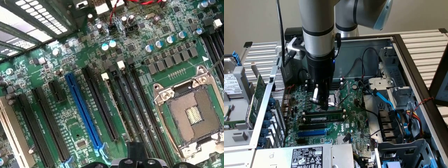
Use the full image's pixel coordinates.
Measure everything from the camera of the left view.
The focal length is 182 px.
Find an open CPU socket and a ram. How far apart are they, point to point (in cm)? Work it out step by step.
Open CPU socket: pixel (196, 115), depth ≈ 21.3 cm
Ram: pixel (115, 106), depth ≈ 21.1 cm
Offset in the image plane ≈ 9.7 cm
Depth offset = 21.3 − 21.1 = 0.2 cm
Straight-line distance = √(offset in the image plane² + depth offset²) = √(9.7² + 0.2²) = 9.7 cm
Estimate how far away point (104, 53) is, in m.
0.212
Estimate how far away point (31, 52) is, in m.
0.211
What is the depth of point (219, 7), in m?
0.214
